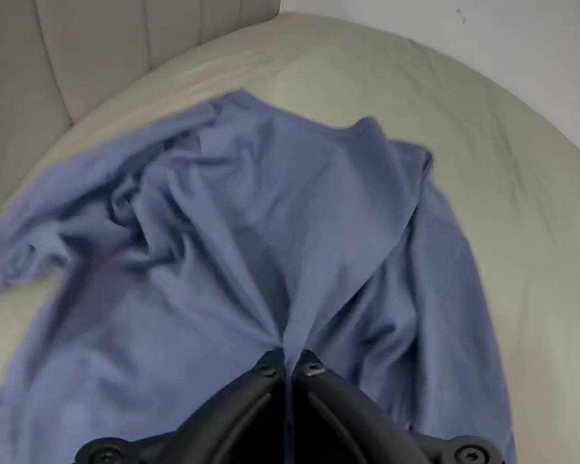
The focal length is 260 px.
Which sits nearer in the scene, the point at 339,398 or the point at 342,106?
the point at 339,398

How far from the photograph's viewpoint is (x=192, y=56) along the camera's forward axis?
363 mm

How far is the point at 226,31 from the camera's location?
455 millimetres

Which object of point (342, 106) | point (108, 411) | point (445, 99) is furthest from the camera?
point (445, 99)

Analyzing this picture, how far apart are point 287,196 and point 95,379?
17.6 centimetres

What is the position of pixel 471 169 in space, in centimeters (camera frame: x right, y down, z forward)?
(22.3, -7.9, 26.6)

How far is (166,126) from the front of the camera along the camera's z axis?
21.1cm

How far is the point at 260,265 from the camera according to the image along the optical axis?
0.159 metres

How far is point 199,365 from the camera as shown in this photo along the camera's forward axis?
0.127 meters

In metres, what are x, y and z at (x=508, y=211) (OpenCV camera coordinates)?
(0.256, -0.028, 0.236)

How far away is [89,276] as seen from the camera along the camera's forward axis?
14.3 cm

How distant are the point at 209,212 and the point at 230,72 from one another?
27.0 cm

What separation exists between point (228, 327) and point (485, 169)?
0.347m

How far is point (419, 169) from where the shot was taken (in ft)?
0.754

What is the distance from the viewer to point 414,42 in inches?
26.50

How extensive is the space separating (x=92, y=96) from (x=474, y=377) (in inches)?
19.21

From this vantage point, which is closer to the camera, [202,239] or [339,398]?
[339,398]

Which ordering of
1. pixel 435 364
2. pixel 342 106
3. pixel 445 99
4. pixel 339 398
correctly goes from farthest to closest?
pixel 445 99 > pixel 342 106 > pixel 435 364 > pixel 339 398

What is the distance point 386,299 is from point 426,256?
5.4 cm

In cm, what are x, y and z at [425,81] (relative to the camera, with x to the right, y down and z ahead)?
(26.7, -30.1, 41.9)

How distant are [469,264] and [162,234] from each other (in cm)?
23.6

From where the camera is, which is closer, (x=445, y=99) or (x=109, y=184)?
(x=109, y=184)

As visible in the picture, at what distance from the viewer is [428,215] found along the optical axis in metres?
0.199
